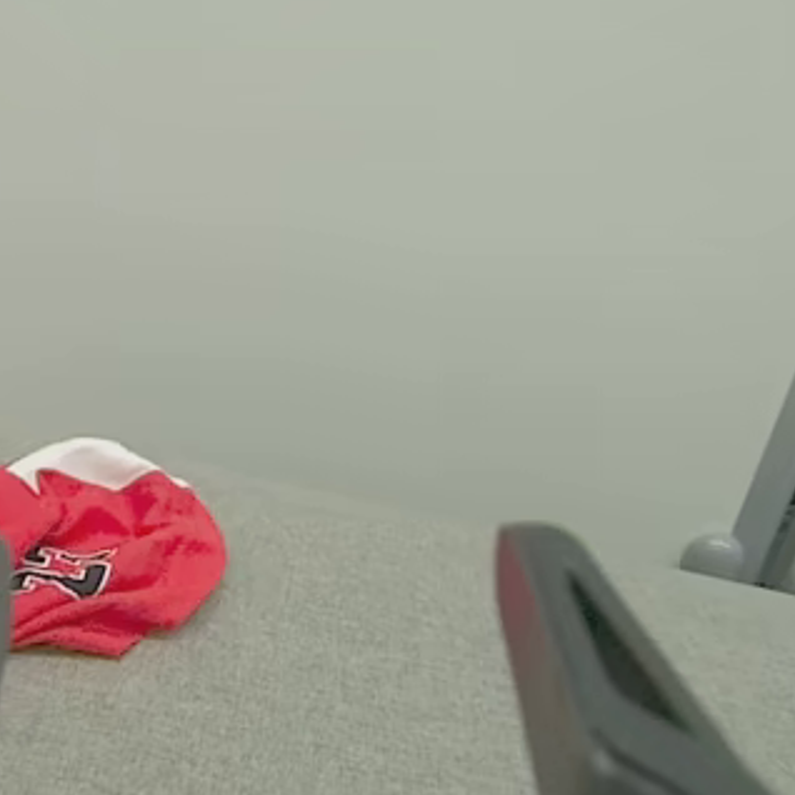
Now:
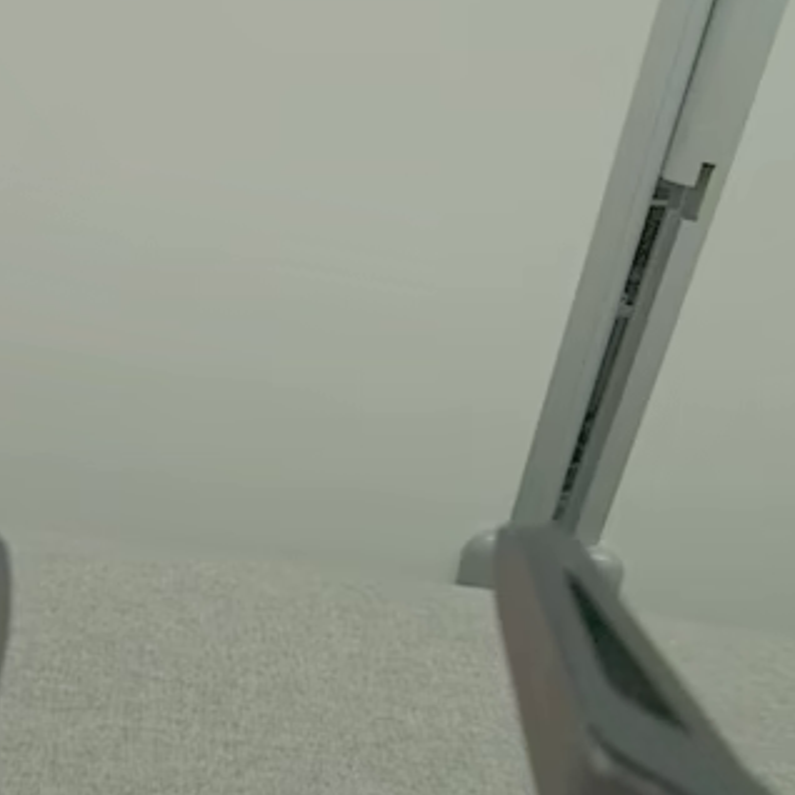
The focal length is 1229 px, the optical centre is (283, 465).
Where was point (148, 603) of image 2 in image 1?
[416, 557]
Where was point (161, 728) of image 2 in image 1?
[438, 666]
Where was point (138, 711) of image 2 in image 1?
[417, 649]
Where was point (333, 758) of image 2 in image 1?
hidden
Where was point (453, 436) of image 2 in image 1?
[684, 435]
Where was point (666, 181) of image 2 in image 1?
out of view
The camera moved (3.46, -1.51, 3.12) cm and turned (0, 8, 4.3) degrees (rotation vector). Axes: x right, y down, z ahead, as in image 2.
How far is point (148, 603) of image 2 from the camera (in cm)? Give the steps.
Same point in image 1: (416, 557)
Lens distortion: small
Without the rotation = (416, 557) rotated by (0, -8, -4.3) degrees = (251, 553)
Shift in x = 251 - 148 = 103 px
Pixels from centre = 251 - 283 = -32 px
Depth = (focal length * move right - pixels from centre * move ahead) / shift = (1229 * 3.46 - (-32) * 3.12) / 103 = (4252.34 - (-99.84)) / 103 = 4352.18 / 103 = 42.3 cm
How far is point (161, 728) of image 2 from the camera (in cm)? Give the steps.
Same point in image 1: (438, 666)
Lens distortion: small
Without the rotation = (438, 666) rotated by (0, -8, -4.3) degrees = (280, 659)
Shift in x = 280 - 161 = 119 px
Pixels from centre = 280 - 283 = -3 px
Depth = (focal length * move right - pixels from centre * move ahead) / shift = (1229 * 3.46 - (-3) * 3.12) / 119 = (4252.34 - (-9.36)) / 119 = 4261.7 / 119 = 35.8 cm
